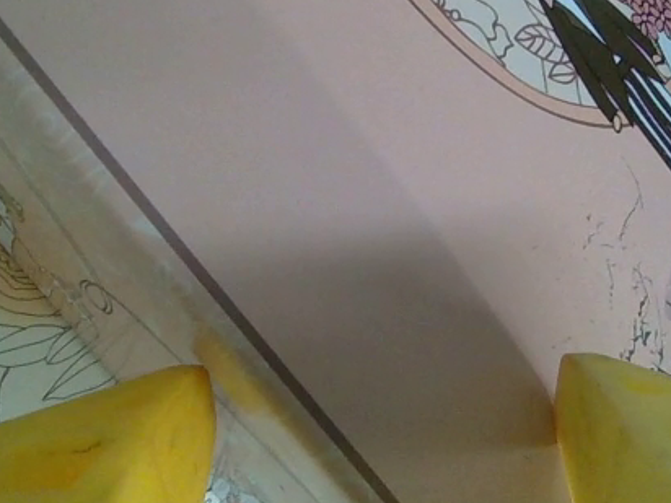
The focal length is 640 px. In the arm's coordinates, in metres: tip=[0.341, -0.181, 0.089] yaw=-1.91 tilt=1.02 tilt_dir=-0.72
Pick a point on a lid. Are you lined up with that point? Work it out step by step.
Lid: at (253, 95)
Where the gripper would land if lowered straight down: (384, 392)
Offset right in the picture ~ -0.028 m
Offset up in the picture ~ 0.037 m
Picture right, in the arm's axes = (cos(yaw), sin(yaw)) = (cos(-1.91), sin(-1.91)) = (-0.333, -0.943)
Picture up, in the arm's axes = (-sin(yaw), cos(yaw)) = (0.943, -0.333)
Move = offset right * picture right + offset up * picture up = -0.028 * (-0.333, -0.943) + 0.037 * (0.943, -0.333) = (0.044, 0.014) m
New position = tip + move = (0.341, -0.181) + (0.044, 0.014) = (0.385, -0.167) m
Distance to move = sqrt(0.044**2 + 0.014**2) = 0.046 m
Lined up (within 0.02 m)? 0.046 >= 0.02, so no
